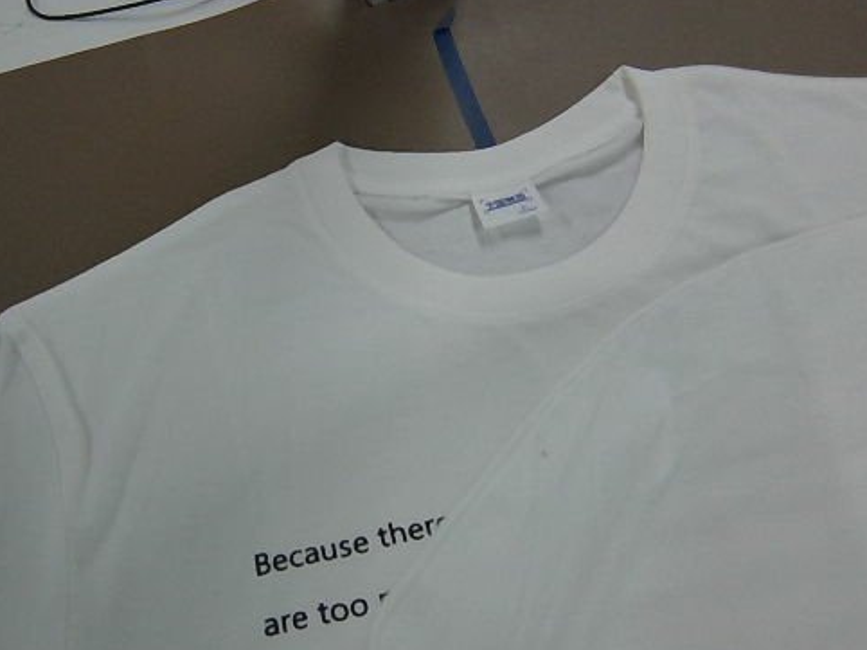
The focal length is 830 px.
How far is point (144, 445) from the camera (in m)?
0.358
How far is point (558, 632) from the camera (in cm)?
29.4
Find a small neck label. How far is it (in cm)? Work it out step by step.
Position in the image: (518, 202)
Edges: (476, 212), (539, 196)
Size in the image = sqrt((539 - 476)^2 + (212 - 196)^2) = 65 px
True size: about 3.0 cm
Distance = focal length * true size / size in the image = 830 * 3.0 / 65 = 38.3 cm
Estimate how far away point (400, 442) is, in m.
0.344
